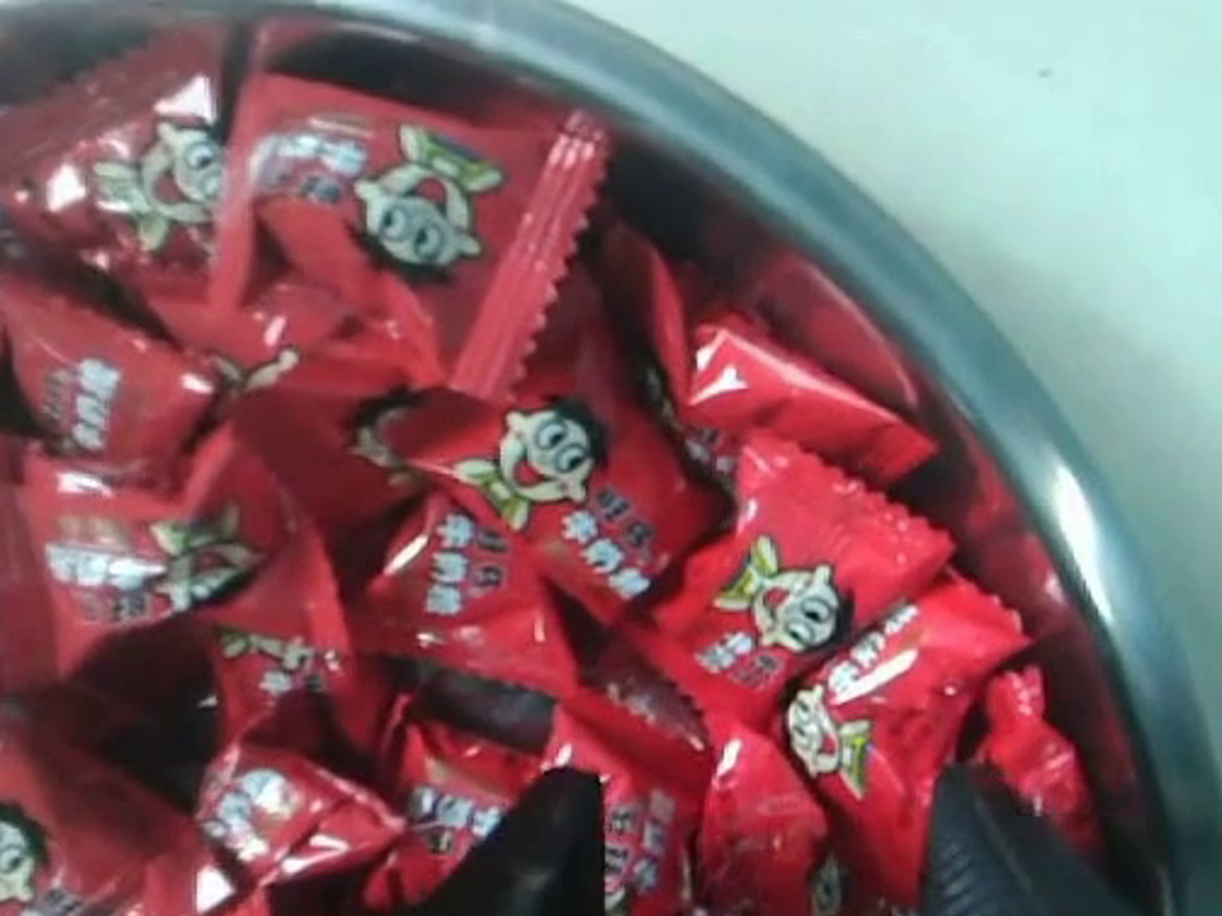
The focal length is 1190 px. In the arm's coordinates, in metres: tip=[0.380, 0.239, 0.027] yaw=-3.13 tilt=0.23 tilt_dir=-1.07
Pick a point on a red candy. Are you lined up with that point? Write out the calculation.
Red candy: at (817, 560)
Going straight down, the gripper lands at: (790, 755)
Offset right in the image ≈ 0.003 m
Offset up in the image ≈ 0.026 m
Image right, in the arm's axes = (cos(yaw), sin(yaw)) = (cos(-3.13), sin(-3.13)) = (-1.000, -0.012)
Image up, in the arm's axes = (-sin(yaw), cos(yaw)) = (0.012, -1.000)
Move = offset right * image right + offset up * image up = 0.003 * (-1.000, -0.012) + 0.026 * (0.012, -1.000) = (-0.003, -0.026) m
Target = tip + move = (0.380, 0.239) + (-0.003, -0.026) = (0.377, 0.213) m
Length of the move = sqrt((-0.003)^2 + (-0.026)^2) = 0.026 m
Lined up (within 0.02 m)? 0.026 >= 0.02, so no
